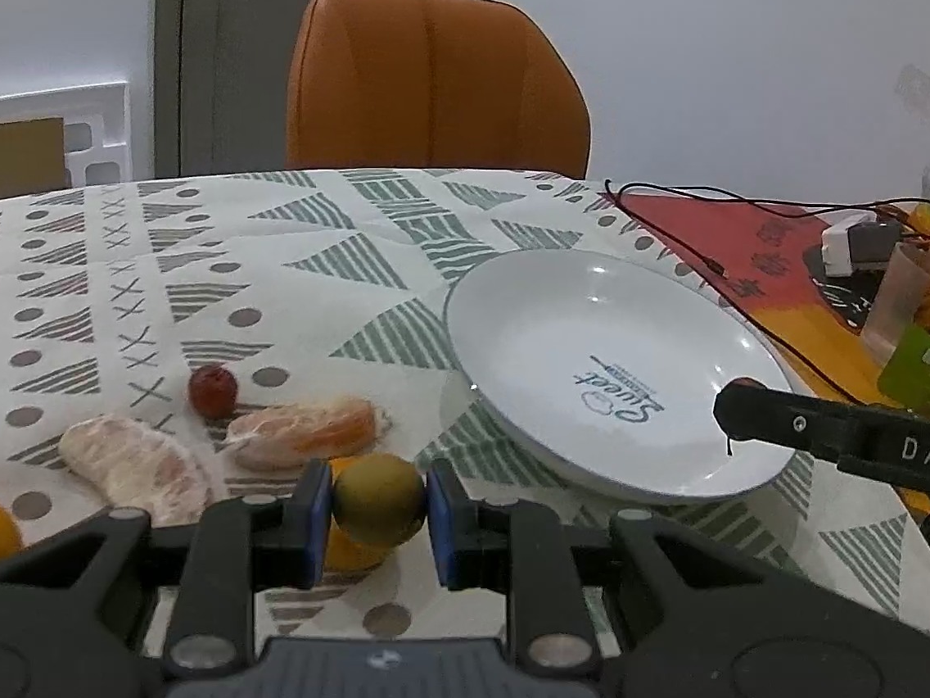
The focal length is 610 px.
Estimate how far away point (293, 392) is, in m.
0.297
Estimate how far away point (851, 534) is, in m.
0.248
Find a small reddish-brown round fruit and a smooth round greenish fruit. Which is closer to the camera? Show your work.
Small reddish-brown round fruit: pixel (214, 390), depth ≈ 26.8 cm
Smooth round greenish fruit: pixel (377, 490), depth ≈ 12.9 cm
Comparison: 12.9 < 26.8
Closer to the camera: smooth round greenish fruit
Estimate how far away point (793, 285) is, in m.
0.512
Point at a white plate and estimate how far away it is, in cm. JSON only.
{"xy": [595, 356], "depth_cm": 34.7}
